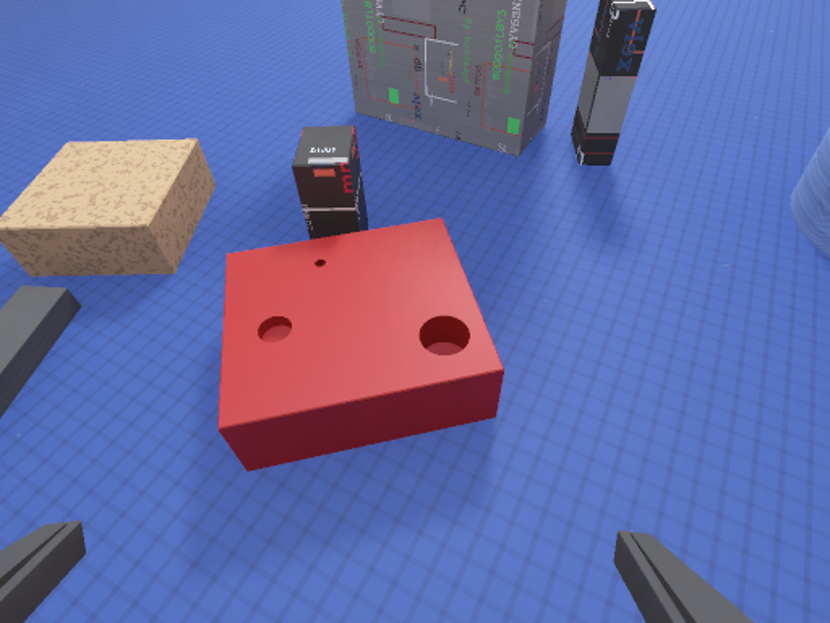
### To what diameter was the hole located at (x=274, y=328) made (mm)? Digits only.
14

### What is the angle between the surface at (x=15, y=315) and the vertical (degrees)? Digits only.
90

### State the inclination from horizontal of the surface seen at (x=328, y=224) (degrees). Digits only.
90

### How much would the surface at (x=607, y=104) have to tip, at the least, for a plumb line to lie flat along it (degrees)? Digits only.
0

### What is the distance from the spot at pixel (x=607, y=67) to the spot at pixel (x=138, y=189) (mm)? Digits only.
270

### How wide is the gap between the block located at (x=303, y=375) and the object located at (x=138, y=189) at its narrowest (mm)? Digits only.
52

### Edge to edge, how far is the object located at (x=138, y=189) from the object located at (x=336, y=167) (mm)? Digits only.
78

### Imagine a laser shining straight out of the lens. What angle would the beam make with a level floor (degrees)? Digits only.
49

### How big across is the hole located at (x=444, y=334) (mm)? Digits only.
20

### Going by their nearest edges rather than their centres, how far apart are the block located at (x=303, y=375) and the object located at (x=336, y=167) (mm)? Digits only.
14

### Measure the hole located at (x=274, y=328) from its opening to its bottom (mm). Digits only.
6

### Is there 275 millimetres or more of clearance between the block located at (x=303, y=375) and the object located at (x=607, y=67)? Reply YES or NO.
NO

